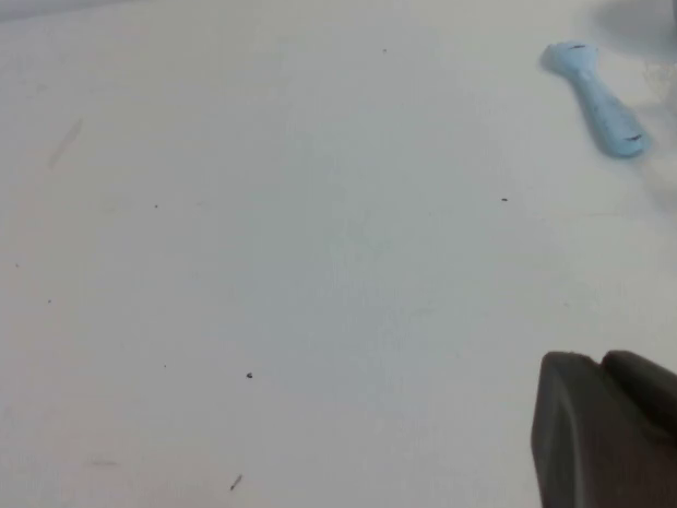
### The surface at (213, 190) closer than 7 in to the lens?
nope

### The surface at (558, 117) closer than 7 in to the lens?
nope

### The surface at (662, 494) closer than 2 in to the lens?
nope

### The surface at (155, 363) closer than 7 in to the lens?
nope

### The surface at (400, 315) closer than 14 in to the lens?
yep

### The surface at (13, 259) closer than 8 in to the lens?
nope

